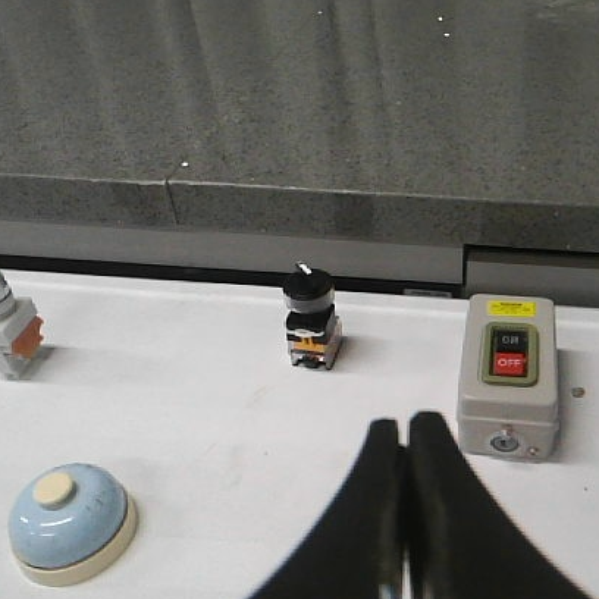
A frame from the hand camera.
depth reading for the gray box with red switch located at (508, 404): 414 millimetres
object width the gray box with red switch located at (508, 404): 57 millimetres
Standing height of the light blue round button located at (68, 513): 43 millimetres
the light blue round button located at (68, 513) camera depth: 377 millimetres
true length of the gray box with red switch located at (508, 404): 105 millimetres
